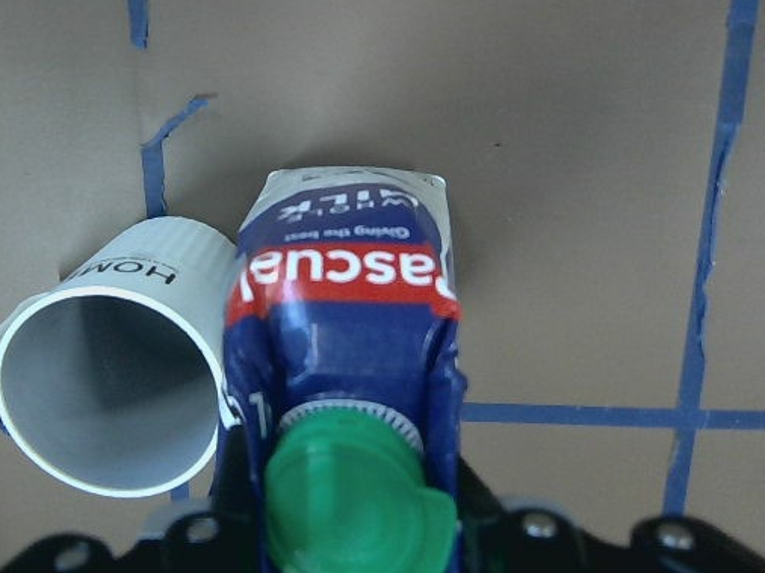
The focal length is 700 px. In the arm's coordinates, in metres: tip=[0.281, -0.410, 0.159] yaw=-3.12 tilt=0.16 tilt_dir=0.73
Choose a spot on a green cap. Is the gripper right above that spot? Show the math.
Green cap: pixel (353, 507)
Where the gripper would land: (353, 261)
Gap right in the image ≈ 0.005 m
Gap up in the image ≈ 0.016 m (measured in the arm's xy plane; from this camera angle, the point appears below the landing spot)
Image right, in the arm's axes = (cos(yaw), sin(yaw)) = (cos(-3.12), sin(-3.12)) = (-1.000, -0.022)
Image up, in the arm's axes = (-sin(yaw), cos(yaw)) = (0.022, -1.000)
Move = gap right · image right + gap up · image up = 0.005 · (-1.000, -0.022) + 0.016 · (0.022, -1.000) = (-0.005, -0.016) m
Goal = tip + move = (0.281, -0.410) + (-0.005, -0.016) = (0.276, -0.426) m
Length of the move = √((-0.005)² + (-0.016)²) = 0.017 m
Lined up (within 0.02 m)? 0.017 < 0.02, so yes
